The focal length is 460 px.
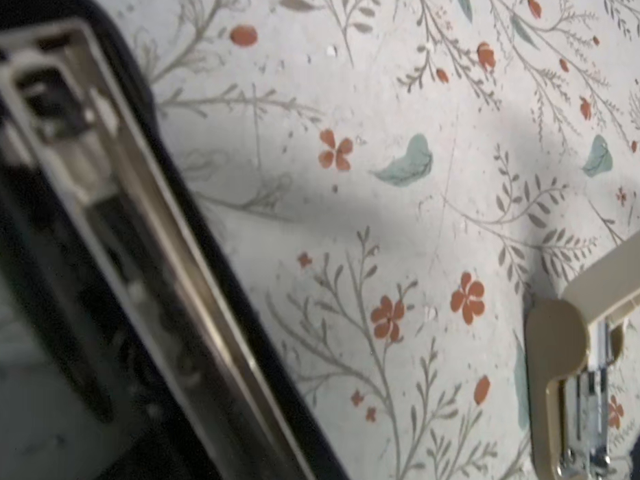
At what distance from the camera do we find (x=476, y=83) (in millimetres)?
173

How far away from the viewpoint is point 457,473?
149 mm

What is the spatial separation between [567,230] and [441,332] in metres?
0.089

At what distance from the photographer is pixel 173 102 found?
0.383ft

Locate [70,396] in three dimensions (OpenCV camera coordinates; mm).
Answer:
(-47, 27, 104)

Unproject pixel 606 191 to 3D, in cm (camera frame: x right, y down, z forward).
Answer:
(14.7, -2.3, 21.5)

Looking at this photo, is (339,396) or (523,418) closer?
(339,396)

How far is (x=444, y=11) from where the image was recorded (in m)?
0.168

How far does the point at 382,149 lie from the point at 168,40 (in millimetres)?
66

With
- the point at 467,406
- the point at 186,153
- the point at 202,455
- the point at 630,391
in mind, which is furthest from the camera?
the point at 630,391

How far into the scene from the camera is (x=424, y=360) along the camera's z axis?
0.482 ft

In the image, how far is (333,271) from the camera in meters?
0.134

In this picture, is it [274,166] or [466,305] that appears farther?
[466,305]

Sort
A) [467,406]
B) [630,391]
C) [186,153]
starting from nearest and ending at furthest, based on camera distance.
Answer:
1. [186,153]
2. [467,406]
3. [630,391]

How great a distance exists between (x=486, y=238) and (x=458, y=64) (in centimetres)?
6.4

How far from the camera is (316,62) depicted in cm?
13.7

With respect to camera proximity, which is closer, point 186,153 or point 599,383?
point 186,153

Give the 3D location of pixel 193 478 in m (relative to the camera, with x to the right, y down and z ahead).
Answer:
(-0.022, 0.040, 0.096)

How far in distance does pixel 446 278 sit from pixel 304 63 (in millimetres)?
80

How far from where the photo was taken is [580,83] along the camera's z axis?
0.214 meters

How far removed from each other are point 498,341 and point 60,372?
5.13 inches

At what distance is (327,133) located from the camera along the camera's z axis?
0.448 feet
